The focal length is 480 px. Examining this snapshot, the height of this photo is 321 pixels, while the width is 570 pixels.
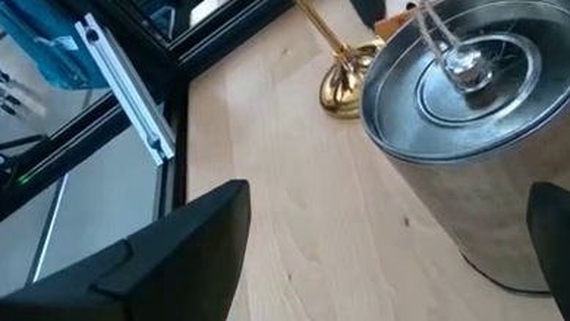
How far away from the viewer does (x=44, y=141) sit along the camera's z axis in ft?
1.86

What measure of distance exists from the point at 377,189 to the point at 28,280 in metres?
2.50

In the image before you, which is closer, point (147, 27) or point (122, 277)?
point (122, 277)

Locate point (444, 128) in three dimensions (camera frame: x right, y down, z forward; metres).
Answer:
(0.046, -0.009, 0.131)

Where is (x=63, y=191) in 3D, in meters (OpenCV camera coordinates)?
(-1.187, 0.158, 2.787)

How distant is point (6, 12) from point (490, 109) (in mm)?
2264

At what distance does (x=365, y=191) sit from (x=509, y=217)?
4.80 inches

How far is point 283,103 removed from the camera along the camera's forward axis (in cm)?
36.2

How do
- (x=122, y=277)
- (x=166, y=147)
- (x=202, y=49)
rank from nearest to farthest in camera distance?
1. (x=122, y=277)
2. (x=166, y=147)
3. (x=202, y=49)

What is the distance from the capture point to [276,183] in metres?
0.31

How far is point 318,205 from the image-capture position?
10.80 inches

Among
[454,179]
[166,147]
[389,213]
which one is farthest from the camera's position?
[166,147]

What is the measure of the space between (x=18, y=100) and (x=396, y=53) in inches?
182.28

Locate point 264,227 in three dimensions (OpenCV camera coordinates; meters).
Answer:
(-0.011, 0.040, 0.293)

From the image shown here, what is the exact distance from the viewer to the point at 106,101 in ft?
1.81

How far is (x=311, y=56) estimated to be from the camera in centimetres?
37.9

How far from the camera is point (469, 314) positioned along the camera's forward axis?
0.18 metres

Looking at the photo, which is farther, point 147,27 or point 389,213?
point 147,27

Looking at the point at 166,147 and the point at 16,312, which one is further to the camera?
the point at 166,147

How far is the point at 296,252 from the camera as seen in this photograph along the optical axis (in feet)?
0.87

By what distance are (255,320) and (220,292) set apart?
17.3 cm

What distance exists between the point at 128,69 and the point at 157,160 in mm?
89

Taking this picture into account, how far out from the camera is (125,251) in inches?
2.95
